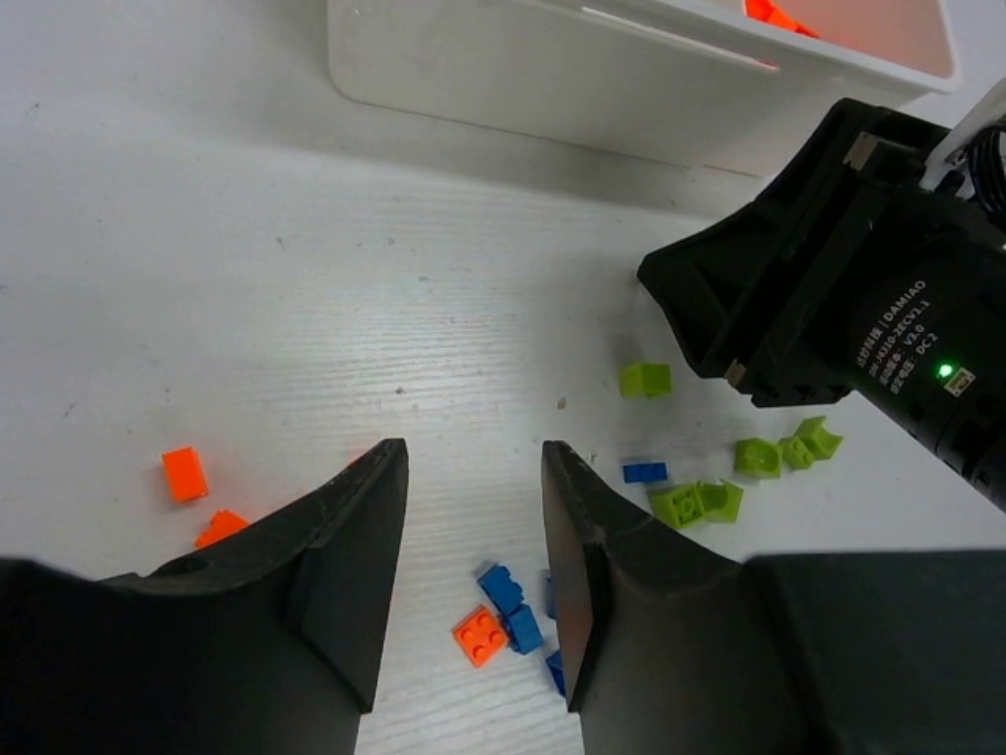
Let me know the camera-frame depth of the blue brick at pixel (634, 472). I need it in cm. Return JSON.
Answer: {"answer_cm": 26.5}
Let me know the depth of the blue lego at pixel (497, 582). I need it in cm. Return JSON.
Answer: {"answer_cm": 23.4}
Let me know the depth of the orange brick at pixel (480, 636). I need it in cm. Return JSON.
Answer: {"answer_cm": 23.1}
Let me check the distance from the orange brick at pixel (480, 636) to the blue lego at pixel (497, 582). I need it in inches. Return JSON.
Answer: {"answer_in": 0.8}
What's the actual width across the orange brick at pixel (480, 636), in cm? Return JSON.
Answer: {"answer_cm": 1.7}
